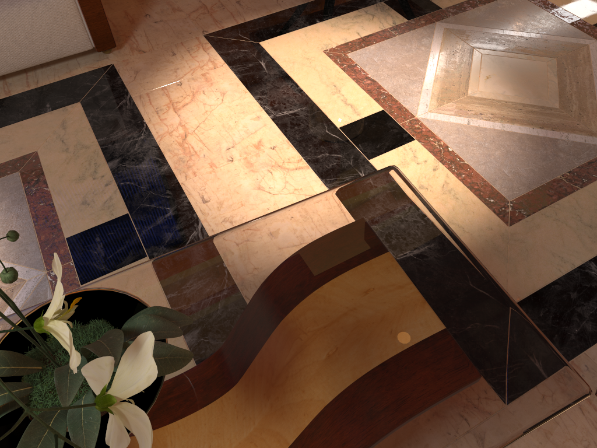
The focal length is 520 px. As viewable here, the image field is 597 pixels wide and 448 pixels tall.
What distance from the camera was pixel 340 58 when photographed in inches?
104

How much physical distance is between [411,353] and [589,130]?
166 centimetres

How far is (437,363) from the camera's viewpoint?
1070 mm

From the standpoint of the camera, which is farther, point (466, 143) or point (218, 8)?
point (218, 8)

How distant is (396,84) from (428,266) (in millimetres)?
1461

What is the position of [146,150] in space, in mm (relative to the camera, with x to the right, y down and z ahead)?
(-658, -227, 2238)

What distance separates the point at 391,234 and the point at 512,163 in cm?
107

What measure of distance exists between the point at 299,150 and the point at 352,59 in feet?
2.34

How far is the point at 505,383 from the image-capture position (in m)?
1.04

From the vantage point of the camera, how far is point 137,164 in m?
2.18

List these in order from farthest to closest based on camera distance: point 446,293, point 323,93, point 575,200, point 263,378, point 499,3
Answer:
point 499,3, point 323,93, point 575,200, point 446,293, point 263,378

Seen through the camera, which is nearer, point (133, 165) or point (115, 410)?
point (115, 410)

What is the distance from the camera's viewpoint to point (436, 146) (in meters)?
2.19

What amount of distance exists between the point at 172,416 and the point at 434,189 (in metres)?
1.37

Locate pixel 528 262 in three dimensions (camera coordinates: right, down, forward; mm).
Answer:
(802, 205, 1802)

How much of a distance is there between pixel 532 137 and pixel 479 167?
1.03ft

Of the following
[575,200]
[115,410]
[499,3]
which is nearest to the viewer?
[115,410]

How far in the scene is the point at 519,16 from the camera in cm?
284

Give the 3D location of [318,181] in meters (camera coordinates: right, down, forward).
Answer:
(0.08, -0.09, 2.08)

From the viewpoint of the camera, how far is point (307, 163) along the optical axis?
84.9 inches

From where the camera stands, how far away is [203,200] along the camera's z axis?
6.68ft

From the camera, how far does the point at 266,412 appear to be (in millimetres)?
1017

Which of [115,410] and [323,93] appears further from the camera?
[323,93]
